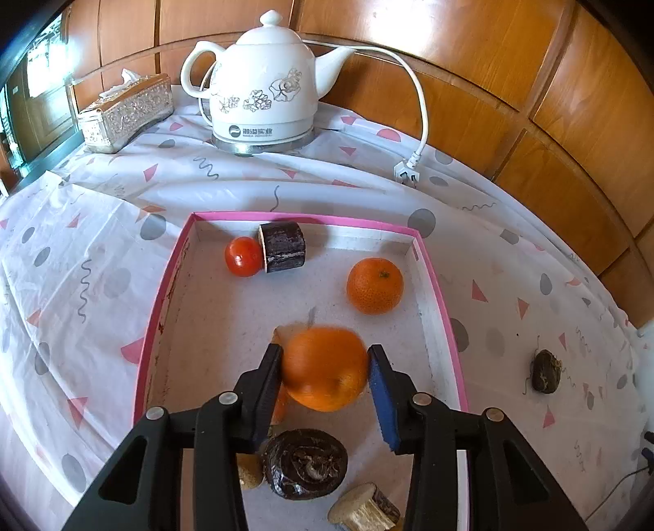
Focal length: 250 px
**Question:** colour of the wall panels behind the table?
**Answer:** warm orange-brown

**Question:** Camera distance of the motion-blurred orange seen at (325, 368) in centimeters? Format: JSON
**Answer:** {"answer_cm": 10.4}

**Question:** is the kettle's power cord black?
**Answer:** No, the kettle's power cord is white.

**Question:** The dark wrinkled fruit seen at (305, 464) is how far from the camera in centimeters? Format: JSON
**Answer:** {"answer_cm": 10.1}

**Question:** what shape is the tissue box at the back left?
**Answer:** It's a rectangular box.

**Question:** Between the pink-rimmed box seen at (440, 302) and the motion-blurred orange seen at (325, 368), how far is it in centimeters? Format: JSON
**Answer:** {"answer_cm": 10.5}

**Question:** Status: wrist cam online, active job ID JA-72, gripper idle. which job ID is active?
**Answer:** JA-72

